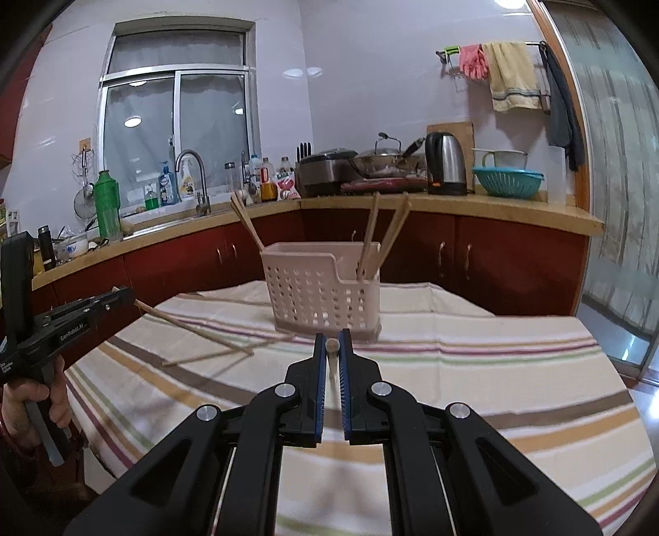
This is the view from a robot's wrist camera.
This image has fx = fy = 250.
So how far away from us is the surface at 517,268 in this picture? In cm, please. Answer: 51.0
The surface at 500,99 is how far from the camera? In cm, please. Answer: 68.1
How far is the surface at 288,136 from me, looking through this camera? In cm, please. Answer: 157.2
